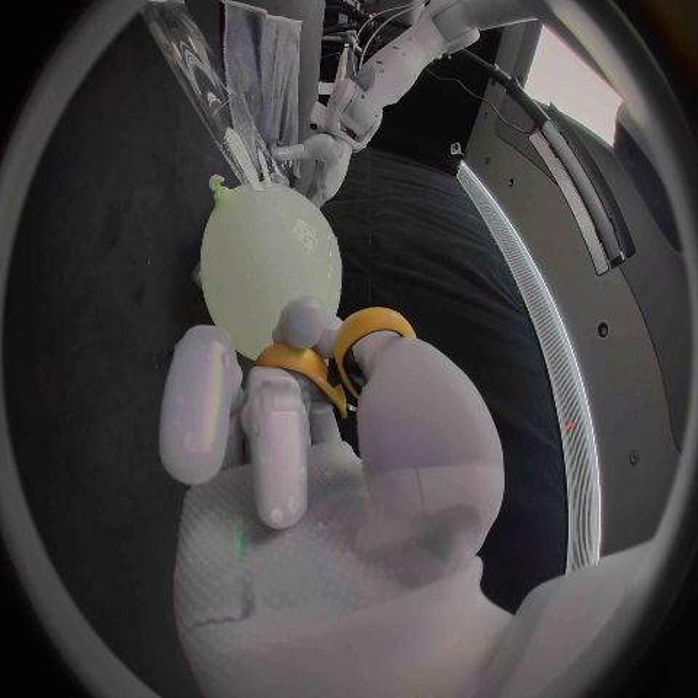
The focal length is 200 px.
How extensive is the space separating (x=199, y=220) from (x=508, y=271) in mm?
2080

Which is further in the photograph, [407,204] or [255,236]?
[407,204]

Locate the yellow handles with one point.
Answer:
(343, 349)

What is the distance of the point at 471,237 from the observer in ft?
4.67

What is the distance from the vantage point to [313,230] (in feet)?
0.56

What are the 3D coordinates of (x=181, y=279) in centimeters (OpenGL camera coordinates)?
(-16.8, 5.6, -15.7)

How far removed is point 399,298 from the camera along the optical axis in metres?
0.97

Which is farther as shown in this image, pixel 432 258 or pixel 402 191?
pixel 402 191

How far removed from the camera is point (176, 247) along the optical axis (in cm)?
14.2

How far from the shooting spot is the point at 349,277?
963mm

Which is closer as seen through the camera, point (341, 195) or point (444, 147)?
point (341, 195)

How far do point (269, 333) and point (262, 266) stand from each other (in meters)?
0.05

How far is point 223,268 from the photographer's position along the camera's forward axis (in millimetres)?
147

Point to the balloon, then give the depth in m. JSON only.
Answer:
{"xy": [269, 262], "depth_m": 0.151}

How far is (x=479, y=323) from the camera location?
3.346ft

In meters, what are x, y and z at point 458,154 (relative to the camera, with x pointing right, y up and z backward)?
(1.568, 2.110, -1.898)

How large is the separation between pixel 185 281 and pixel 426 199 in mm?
1974

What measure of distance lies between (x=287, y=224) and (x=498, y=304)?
4.977 feet

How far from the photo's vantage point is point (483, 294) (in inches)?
44.73
